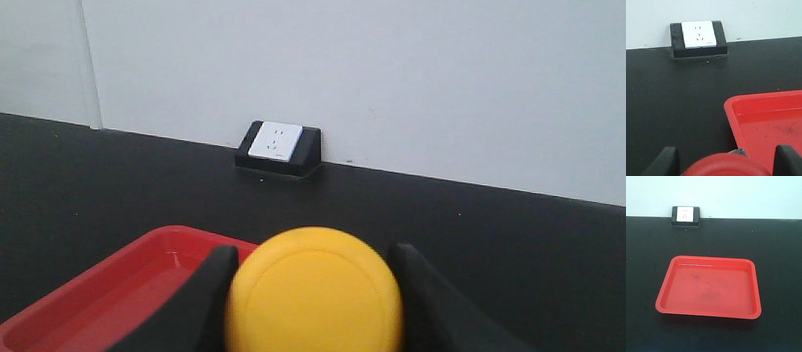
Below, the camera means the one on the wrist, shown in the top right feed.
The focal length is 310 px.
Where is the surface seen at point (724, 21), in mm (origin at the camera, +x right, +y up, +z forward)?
(32, 197, 921)

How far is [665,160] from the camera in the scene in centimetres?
10.5

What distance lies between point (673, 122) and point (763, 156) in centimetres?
18.5

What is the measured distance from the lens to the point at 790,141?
52.4cm

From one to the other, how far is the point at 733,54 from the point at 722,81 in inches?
6.52

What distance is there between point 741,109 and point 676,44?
336 mm

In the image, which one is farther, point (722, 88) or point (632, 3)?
point (632, 3)

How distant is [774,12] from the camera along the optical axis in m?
0.936

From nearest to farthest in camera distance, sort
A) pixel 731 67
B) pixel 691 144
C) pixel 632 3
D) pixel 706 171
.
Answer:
pixel 706 171 → pixel 691 144 → pixel 731 67 → pixel 632 3

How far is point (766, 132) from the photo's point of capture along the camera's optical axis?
1.800 ft

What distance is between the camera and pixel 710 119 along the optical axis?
59.2cm

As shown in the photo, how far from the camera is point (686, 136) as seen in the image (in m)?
0.549

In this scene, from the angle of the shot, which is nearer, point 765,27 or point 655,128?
point 655,128

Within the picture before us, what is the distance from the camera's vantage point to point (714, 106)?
0.633 m

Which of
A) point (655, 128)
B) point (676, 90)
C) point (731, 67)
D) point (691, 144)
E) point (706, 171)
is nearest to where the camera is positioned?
point (706, 171)

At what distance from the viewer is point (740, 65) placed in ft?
2.640

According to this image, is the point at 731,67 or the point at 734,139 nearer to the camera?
the point at 734,139

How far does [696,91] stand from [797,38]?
44.5 centimetres

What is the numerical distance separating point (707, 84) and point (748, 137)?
217 millimetres

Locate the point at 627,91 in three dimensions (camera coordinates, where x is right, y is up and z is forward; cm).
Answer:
(-18.8, -0.8, 69.2)

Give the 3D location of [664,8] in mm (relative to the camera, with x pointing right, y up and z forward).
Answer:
(-136, 219, 872)

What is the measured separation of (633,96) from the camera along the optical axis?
0.672 meters

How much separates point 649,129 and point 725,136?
138 millimetres
